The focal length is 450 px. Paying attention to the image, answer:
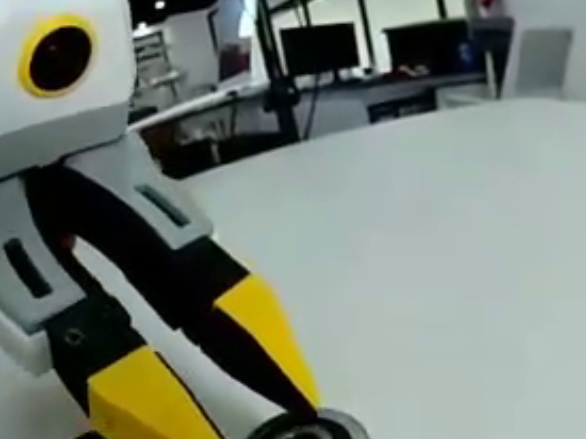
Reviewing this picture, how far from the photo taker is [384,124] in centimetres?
76.2

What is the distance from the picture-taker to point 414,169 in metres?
0.46

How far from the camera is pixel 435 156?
0.50 m

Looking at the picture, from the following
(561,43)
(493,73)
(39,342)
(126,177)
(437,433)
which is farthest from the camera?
(493,73)

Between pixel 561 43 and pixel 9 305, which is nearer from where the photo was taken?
pixel 9 305

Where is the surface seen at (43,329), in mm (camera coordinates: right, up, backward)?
(-70, -28, -110)

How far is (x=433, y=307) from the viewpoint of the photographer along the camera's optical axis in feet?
0.70

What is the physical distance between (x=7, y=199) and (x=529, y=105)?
0.93 meters

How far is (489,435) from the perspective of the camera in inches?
5.20

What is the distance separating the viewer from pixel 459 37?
2582 mm

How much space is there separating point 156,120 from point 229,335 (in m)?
0.62

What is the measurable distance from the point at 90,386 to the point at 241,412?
8.3 centimetres

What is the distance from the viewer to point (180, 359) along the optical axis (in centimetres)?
21.4

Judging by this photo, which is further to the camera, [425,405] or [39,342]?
[425,405]

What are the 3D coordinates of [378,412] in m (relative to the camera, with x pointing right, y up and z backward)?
(0.032, -0.072, -0.155)

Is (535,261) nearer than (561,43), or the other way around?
(535,261)

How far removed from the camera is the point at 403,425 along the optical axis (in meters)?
0.15

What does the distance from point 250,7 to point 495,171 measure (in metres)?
0.52

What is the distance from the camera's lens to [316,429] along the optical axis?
0.13 m

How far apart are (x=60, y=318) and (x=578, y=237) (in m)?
0.29

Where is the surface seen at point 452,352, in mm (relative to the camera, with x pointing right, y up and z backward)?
(69, -56, -179)

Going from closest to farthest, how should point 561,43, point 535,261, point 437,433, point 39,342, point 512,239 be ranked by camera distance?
point 39,342
point 437,433
point 535,261
point 512,239
point 561,43

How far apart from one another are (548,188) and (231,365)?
13.06 inches
